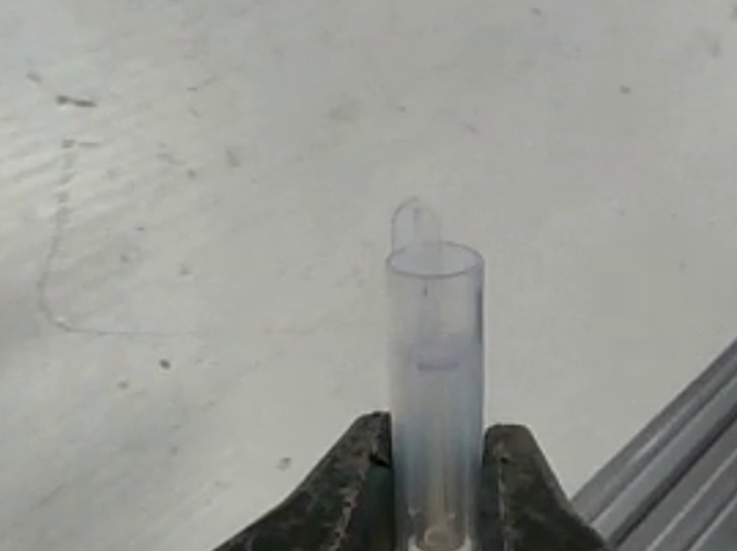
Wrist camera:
From where this photo was taken, how far away is the surface at x=631, y=196? In mm, please.
305 mm
Does the surface at x=239, y=6 appear closer to the camera than the surface at x=494, y=492 in this picture?
no
Estimate depth: the surface at x=163, y=152. In mm, please.
204 mm
What's the range from the camera to the surface at x=710, y=533? In mm, please.
371 mm
Depth estimate for the surface at x=417, y=130, please. In mm, please.
246 mm
What's the straight distance from the surface at x=417, y=130 over to the surface at x=631, y=196? In mm, please.
88 mm
the surface at x=226, y=516 further than 150 mm from cam
yes
